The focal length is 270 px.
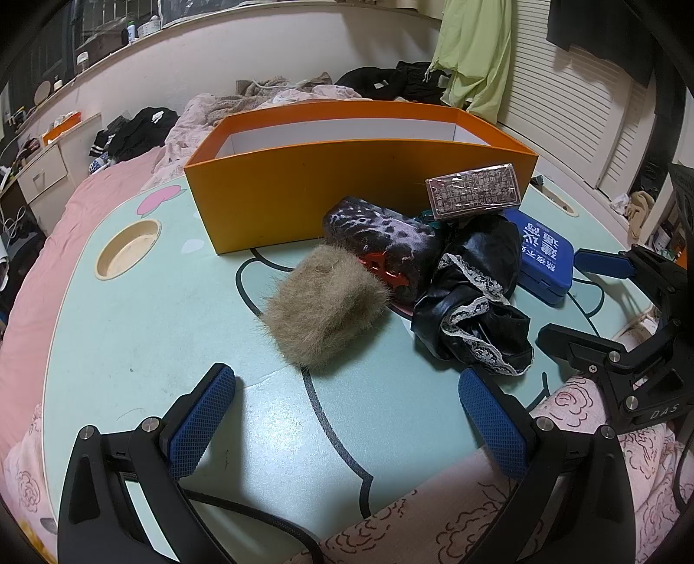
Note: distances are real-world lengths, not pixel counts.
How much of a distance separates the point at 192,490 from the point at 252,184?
17.5 cm

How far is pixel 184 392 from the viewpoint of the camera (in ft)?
0.397

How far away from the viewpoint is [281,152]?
13.4 centimetres

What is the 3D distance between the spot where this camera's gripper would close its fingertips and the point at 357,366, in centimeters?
1.0

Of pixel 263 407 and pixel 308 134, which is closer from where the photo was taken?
pixel 263 407

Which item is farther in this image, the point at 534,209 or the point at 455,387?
the point at 534,209

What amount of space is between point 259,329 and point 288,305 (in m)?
0.033

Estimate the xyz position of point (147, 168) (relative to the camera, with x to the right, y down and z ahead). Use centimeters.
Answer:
(-69.8, -43.3, 68.2)

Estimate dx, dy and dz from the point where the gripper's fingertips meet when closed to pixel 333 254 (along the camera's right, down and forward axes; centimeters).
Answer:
(-0.5, -5.4, 1.3)

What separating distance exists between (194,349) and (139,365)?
0.045 metres

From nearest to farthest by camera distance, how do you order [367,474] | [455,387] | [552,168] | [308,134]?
1. [367,474]
2. [455,387]
3. [308,134]
4. [552,168]

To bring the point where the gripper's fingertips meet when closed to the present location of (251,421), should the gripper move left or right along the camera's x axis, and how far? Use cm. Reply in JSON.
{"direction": "left", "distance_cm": 4.6}

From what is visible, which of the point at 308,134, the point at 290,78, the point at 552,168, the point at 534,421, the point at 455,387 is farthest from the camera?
the point at 290,78

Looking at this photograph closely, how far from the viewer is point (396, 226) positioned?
0.141m

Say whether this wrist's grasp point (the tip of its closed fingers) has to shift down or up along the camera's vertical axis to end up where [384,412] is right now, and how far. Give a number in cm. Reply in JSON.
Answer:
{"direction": "down", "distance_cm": 2.5}

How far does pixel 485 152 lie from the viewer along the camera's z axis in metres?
0.151

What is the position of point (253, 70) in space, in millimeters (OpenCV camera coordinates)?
(-435, -1057, 899)

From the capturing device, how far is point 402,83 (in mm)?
989

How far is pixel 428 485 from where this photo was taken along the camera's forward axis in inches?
3.39

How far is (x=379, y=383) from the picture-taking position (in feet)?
0.424

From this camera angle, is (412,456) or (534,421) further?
(412,456)

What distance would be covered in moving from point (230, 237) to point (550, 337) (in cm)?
22.5

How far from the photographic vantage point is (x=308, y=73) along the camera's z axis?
969 millimetres

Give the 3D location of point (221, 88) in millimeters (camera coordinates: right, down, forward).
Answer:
(-602, -995, 922)

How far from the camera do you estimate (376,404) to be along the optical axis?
0.122 metres

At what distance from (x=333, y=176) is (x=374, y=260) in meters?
0.060
